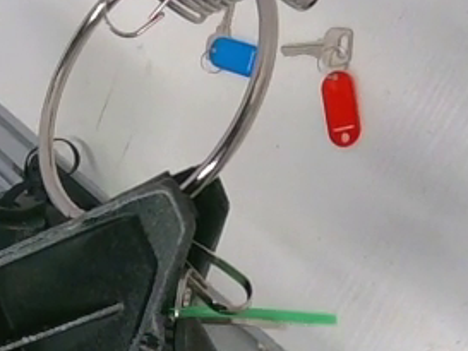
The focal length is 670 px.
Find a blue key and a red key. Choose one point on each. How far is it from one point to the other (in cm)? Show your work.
Blue key: pixel (232, 55), depth ≈ 47.9 cm
Red key: pixel (338, 89), depth ≈ 42.6 cm
Gap across the image ≈ 7.4 cm
Depth gap = 47.9 − 42.6 = 5.3 cm
Total distance = √(gap across the image² + depth gap²) = √(7.4² + 5.3²) = 9.1 cm
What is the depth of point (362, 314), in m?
0.433
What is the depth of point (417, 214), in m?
0.406
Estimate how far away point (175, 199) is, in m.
0.150
